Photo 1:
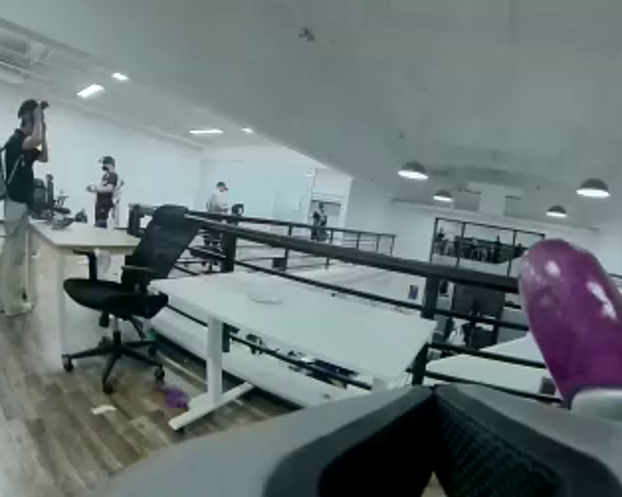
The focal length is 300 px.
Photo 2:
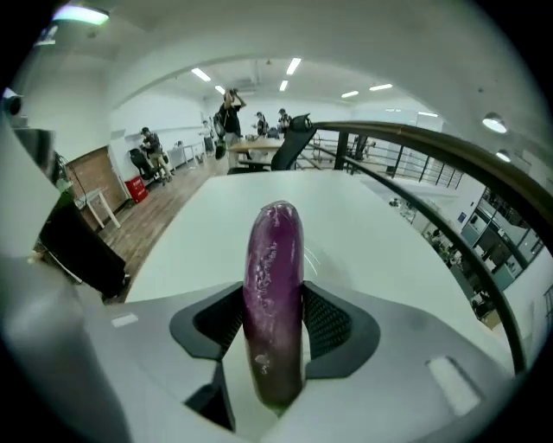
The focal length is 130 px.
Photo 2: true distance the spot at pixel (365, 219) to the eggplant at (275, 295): 0.29 metres
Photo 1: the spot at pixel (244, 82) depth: 3.61 metres
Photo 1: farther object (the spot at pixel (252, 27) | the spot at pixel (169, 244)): The spot at pixel (252, 27)
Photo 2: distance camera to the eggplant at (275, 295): 0.08 metres
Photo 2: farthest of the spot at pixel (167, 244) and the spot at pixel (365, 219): The spot at pixel (365, 219)
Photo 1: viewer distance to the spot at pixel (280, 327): 1.12 metres
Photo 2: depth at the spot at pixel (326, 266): 0.18 metres
